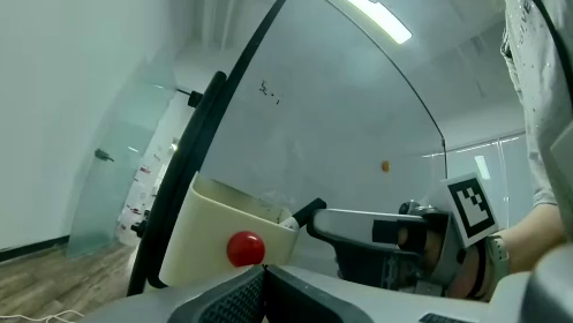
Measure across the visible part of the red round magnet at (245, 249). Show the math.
True span ≈ 3.1 cm
Opposite edges: (226, 249), (264, 249)
Span in the image = 264 - 226 = 38 px
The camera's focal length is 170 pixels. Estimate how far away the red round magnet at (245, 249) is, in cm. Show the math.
Depth = focal length · true span / span in the image = 170 · 3.1 / 38 = 13.9 cm
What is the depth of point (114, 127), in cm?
139.8
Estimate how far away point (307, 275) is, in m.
0.094
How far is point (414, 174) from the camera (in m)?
0.549
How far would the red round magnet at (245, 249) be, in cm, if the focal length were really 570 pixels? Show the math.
Depth = focal length · true span / span in the image = 570 · 3.1 / 38 = 46.5 cm
